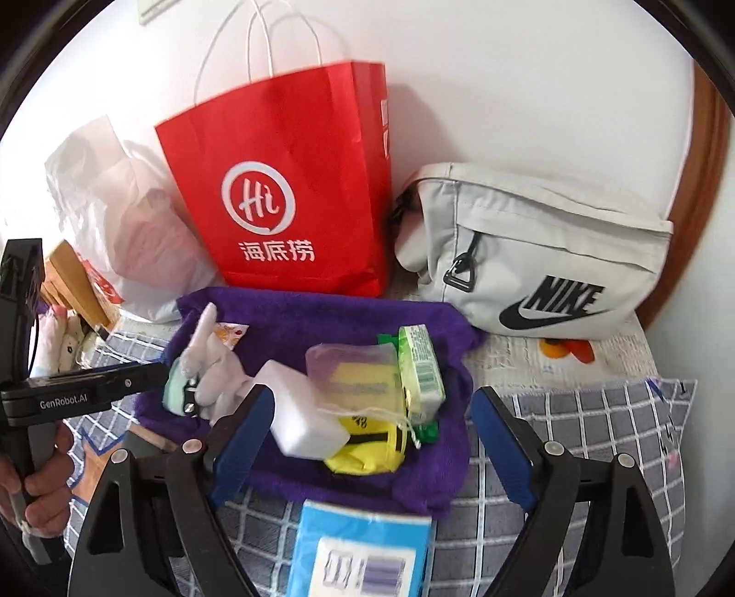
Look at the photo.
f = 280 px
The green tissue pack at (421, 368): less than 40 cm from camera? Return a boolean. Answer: True
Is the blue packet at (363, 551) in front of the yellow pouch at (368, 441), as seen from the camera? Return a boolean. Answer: True
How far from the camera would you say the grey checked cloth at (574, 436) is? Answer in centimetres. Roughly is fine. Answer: 22
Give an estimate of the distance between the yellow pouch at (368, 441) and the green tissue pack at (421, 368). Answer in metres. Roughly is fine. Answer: 0.08
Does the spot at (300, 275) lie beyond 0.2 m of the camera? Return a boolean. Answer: True
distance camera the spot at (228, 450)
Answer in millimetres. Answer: 70
